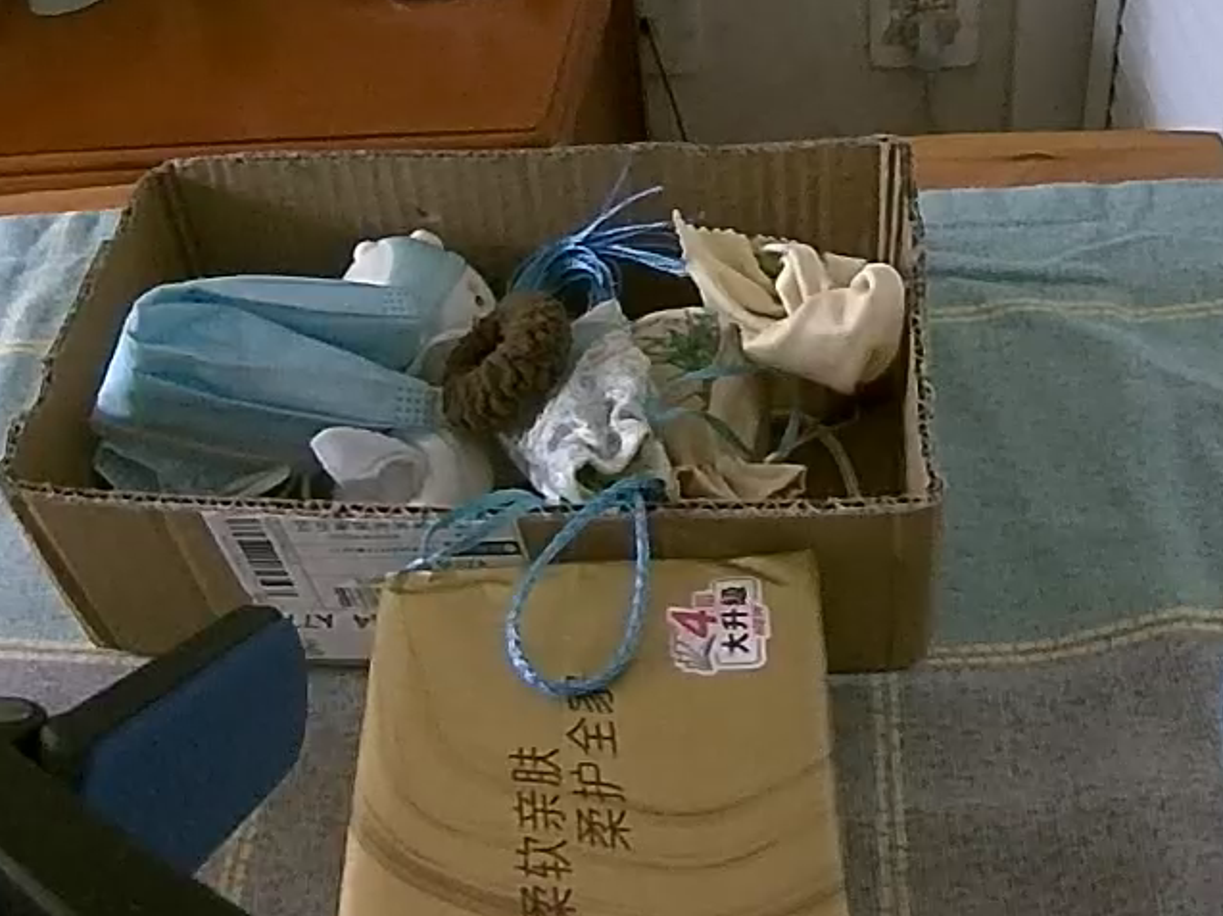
Q1. Is the cream cloth small enough across to fit a 0.8 inches opening?
A1. nope

Q2. Which has more distance from the camera: the brown scrunchie or the wooden nightstand? Answer in a sentence.
A2. My answer is the wooden nightstand.

Q3. I'd like the real length of the cream cloth, please. A rough figure will do. Tell me briefly.
A3. 2 inches end to end.

Q4. closer to camera: the gold tissue pack or the cardboard box? Answer in a sentence.
A4. That's the gold tissue pack.

